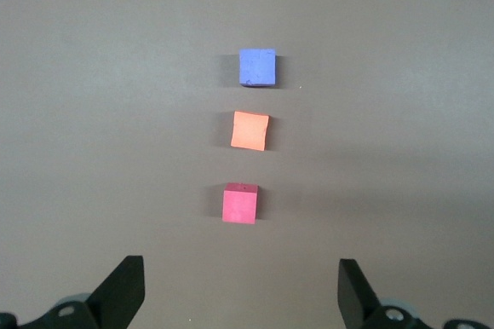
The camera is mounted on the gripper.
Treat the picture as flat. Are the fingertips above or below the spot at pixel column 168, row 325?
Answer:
above
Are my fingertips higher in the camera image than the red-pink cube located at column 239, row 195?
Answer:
no
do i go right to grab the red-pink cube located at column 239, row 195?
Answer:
no
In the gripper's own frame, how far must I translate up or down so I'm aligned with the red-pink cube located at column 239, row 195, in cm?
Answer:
down by 5.3
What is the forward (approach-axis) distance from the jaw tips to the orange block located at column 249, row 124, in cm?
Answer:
43.4
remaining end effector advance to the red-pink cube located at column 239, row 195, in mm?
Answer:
433
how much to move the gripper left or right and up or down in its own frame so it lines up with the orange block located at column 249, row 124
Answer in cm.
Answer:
left by 1.4; up by 7.6
